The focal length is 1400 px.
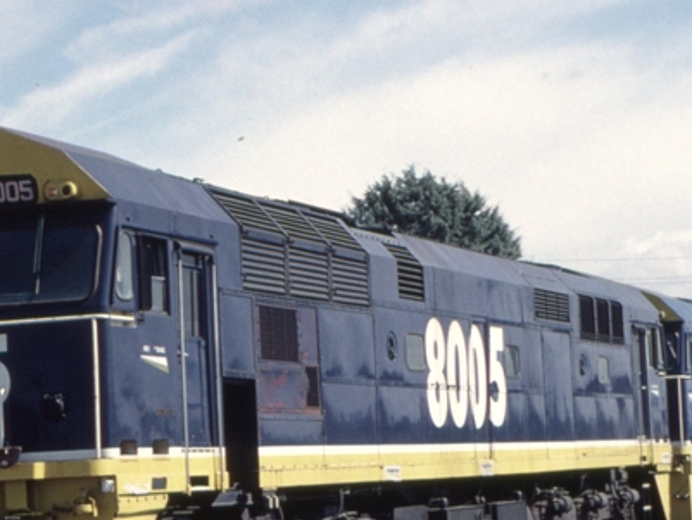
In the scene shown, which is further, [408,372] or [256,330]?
[408,372]

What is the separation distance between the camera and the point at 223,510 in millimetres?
13767

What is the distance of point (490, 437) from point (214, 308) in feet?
22.0

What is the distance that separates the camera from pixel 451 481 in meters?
18.7

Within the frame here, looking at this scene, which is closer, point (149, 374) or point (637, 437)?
point (149, 374)

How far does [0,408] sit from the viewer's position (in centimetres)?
1211

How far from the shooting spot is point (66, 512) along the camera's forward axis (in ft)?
39.2

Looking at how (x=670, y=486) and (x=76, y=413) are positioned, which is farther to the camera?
(x=670, y=486)

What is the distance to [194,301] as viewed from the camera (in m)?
13.5

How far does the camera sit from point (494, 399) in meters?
19.4

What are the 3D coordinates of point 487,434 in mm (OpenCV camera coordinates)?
(1950, 2402, 19138)

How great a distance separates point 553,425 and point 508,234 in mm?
34141

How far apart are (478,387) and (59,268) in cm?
816

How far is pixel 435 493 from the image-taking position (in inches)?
729

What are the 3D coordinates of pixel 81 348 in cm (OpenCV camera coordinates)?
(-226, 76, 1206)

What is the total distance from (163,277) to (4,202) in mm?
1588

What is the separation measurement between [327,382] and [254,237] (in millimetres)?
1979

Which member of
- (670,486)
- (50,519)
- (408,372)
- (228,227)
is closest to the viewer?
(50,519)

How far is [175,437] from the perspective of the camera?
12.9 meters

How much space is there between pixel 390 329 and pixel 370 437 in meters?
1.48

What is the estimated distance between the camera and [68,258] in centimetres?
1240

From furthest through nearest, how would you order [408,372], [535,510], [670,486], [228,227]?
[670,486] → [535,510] → [408,372] → [228,227]

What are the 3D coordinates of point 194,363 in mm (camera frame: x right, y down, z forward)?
(-1447, 989, 13353)
